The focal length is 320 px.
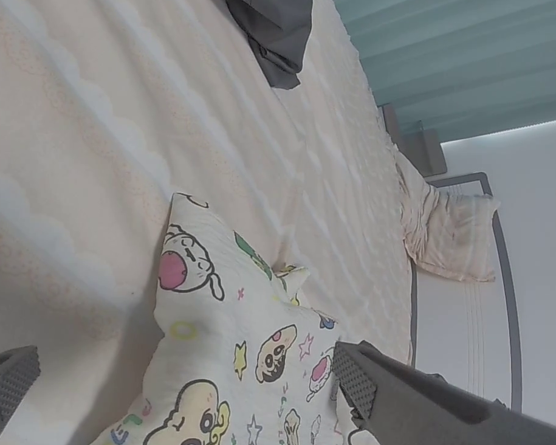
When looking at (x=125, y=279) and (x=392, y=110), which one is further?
(x=392, y=110)

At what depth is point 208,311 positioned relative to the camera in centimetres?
15.6

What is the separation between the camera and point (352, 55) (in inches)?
42.76

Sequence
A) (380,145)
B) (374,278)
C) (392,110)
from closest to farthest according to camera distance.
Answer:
1. (374,278)
2. (380,145)
3. (392,110)

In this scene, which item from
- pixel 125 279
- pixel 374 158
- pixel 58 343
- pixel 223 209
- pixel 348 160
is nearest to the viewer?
pixel 58 343

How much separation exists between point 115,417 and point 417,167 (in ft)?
6.350

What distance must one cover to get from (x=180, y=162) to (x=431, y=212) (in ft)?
4.958

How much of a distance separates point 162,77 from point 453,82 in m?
1.852

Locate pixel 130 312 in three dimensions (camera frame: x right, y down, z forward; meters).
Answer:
(-0.076, 0.050, 0.153)

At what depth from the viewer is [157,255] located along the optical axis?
17.5 cm

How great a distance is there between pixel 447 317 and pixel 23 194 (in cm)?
153.4

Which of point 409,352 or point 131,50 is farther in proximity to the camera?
point 409,352

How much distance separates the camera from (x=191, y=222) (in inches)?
7.17

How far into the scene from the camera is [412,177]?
145.2 cm

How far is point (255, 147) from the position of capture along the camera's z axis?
0.300 meters

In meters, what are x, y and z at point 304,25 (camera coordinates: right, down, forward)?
(0.040, -0.218, 0.324)

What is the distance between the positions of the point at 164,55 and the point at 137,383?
0.218m

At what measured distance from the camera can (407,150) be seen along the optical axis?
188.9cm

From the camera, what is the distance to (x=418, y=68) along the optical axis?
149.9 centimetres

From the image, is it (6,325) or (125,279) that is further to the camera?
(125,279)

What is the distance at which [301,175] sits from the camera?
0.391 m

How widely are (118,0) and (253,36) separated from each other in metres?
0.177

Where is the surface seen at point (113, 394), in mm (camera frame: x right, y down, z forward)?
(-79, 92, 136)
